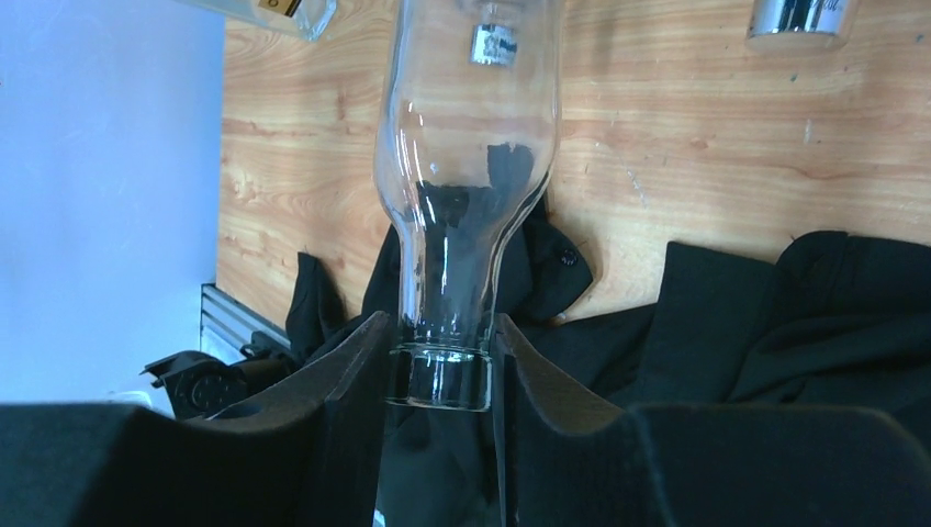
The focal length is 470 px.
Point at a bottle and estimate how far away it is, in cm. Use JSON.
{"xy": [467, 142], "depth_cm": 12.0}
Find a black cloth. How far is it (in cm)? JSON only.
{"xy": [803, 329], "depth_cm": 20.7}
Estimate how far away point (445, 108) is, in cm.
11.9
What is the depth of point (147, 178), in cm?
70.3
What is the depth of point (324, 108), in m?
0.527
